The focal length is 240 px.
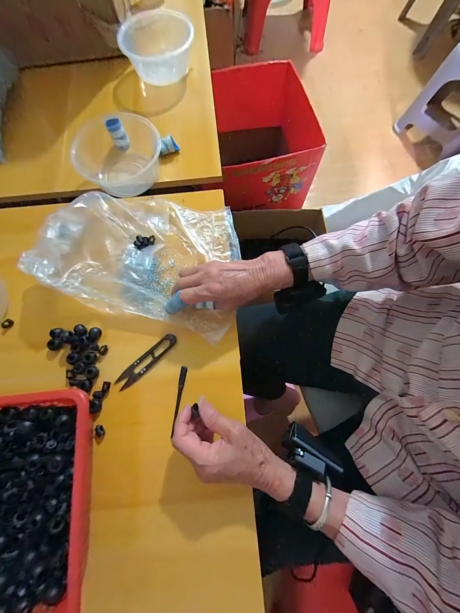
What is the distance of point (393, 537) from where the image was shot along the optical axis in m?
0.228

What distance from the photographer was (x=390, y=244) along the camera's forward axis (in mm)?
282

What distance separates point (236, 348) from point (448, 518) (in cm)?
28.3

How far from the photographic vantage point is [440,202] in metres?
0.230

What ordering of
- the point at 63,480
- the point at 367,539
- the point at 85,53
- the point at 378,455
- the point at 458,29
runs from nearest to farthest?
the point at 367,539, the point at 63,480, the point at 378,455, the point at 85,53, the point at 458,29

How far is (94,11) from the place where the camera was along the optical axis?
1.460 feet

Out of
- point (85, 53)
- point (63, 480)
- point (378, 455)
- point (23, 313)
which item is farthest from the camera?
point (85, 53)

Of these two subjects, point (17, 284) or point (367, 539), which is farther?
point (17, 284)

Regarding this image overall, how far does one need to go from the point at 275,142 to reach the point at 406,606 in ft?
3.739

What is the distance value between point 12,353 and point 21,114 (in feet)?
1.908

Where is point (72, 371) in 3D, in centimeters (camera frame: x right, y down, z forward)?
(-22.1, 9.2, 33.5)

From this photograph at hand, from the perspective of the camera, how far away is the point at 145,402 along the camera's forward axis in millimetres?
332

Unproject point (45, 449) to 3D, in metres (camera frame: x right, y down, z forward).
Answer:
(-0.206, 0.159, 0.266)

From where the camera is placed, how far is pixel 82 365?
0.336m

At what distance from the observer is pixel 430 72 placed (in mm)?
1284

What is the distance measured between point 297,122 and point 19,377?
1.067 meters

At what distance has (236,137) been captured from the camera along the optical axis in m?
0.887

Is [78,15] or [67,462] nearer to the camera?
[67,462]

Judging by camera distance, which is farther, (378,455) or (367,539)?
(378,455)

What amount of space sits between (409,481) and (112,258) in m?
0.504

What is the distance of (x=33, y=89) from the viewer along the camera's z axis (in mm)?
534

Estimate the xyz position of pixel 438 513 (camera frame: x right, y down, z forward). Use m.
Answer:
(0.215, 0.214, 0.245)

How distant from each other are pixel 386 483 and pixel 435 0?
241.6 cm
